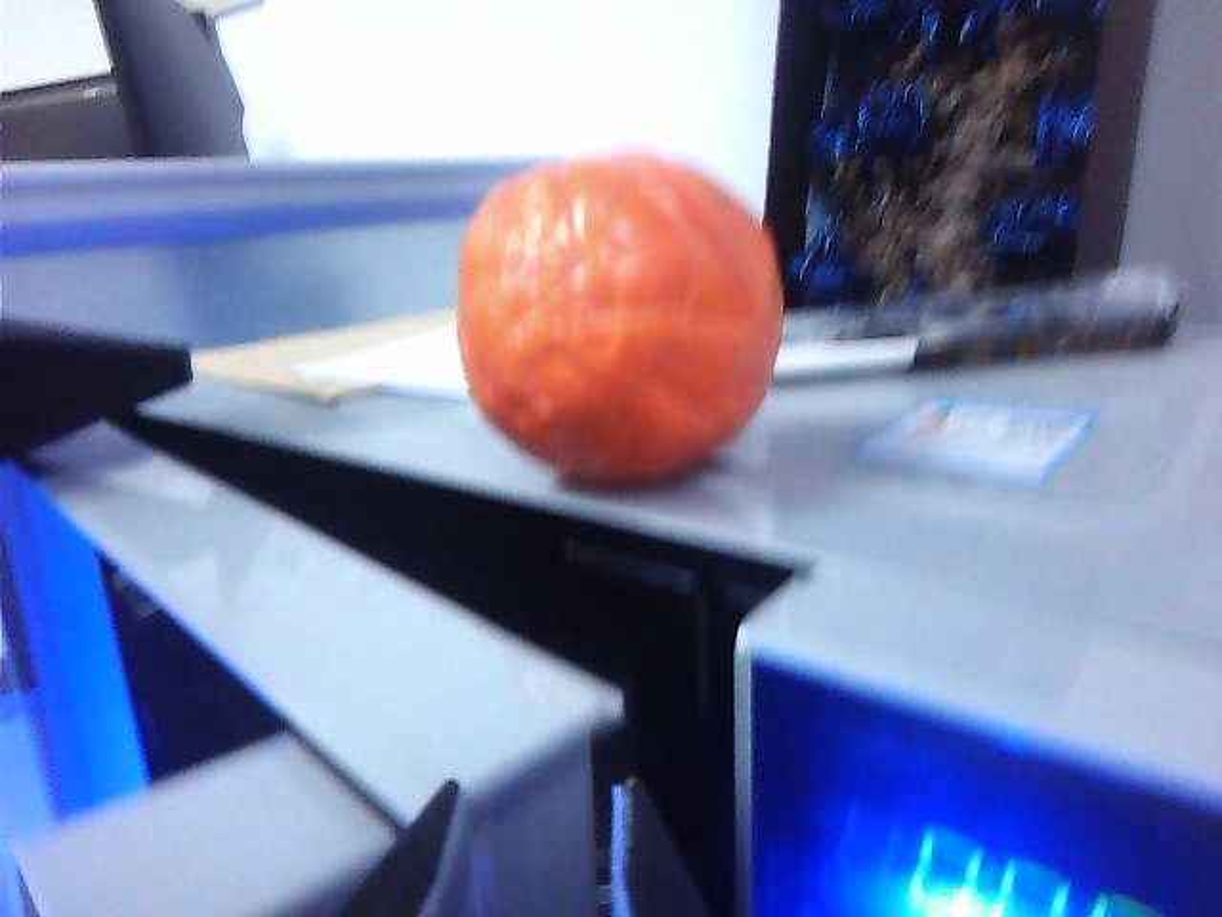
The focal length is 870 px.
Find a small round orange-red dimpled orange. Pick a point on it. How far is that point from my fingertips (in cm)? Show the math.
Where the fingertips would meet: pixel (540, 793), depth ≈ 9.6 cm
Small round orange-red dimpled orange: pixel (621, 285), depth ≈ 15.3 cm
Ahead = object depth - fingertip depth = 15.3 - 9.6 = 5.7 cm
Right of the fingertips ≈ 0.9 cm
Down from the fingertips ≈ -6.7 cm
Total distance = √(ahead² + right² + down²) = √(5.7² + 0.9² + (-6.7)²) = 8.8 cm
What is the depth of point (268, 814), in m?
0.094
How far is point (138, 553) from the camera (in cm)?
16.1
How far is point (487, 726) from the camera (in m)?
0.101
